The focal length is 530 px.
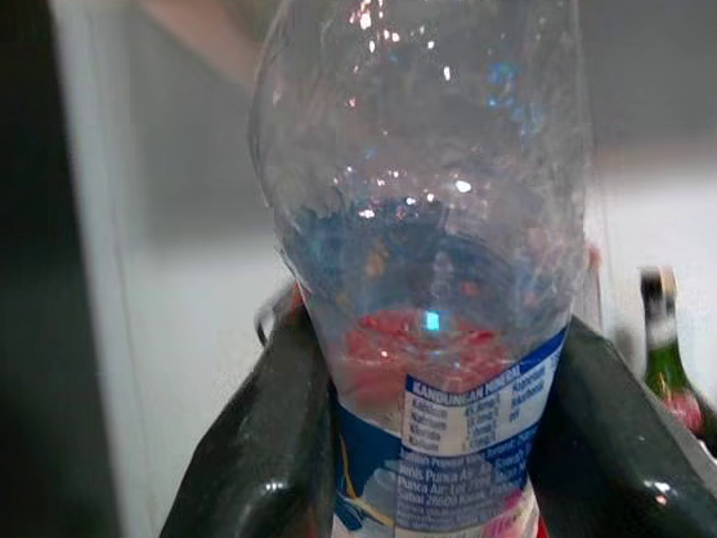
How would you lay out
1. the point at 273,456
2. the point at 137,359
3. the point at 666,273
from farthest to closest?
the point at 137,359 → the point at 666,273 → the point at 273,456

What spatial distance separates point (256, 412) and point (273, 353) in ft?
0.03

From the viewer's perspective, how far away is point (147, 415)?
62.3cm

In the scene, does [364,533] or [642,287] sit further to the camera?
[642,287]

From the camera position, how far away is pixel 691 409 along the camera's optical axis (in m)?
0.48

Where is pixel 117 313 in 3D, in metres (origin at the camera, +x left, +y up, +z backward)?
(0.278, -0.051, -0.620)

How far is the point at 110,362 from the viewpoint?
0.60m

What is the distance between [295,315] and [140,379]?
613 millimetres

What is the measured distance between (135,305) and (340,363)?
61.6 centimetres

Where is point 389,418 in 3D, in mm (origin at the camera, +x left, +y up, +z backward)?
(-4, -18, -64)

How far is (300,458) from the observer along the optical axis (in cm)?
5.9

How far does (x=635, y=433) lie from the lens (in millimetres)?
59

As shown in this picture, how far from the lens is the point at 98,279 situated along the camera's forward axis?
1.995 feet

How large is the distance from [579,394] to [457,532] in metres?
0.03

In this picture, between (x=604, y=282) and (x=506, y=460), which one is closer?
(x=506, y=460)

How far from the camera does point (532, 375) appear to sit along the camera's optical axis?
0.207 ft

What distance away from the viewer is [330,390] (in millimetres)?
69

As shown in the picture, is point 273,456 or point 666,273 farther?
point 666,273

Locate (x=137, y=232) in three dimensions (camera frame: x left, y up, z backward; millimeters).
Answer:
(258, 43, -624)

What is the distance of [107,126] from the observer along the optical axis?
2.039 ft

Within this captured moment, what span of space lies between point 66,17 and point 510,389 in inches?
26.97

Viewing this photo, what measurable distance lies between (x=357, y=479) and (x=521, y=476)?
23mm

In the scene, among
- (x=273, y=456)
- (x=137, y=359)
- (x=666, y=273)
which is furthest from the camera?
(x=137, y=359)
